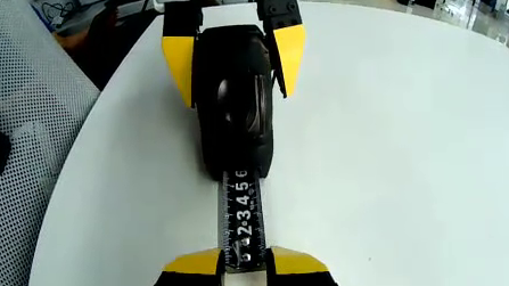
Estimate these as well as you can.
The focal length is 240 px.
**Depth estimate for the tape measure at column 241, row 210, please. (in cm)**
roughly 13.5 centimetres

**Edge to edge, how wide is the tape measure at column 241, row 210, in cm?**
roughly 2.4 centimetres

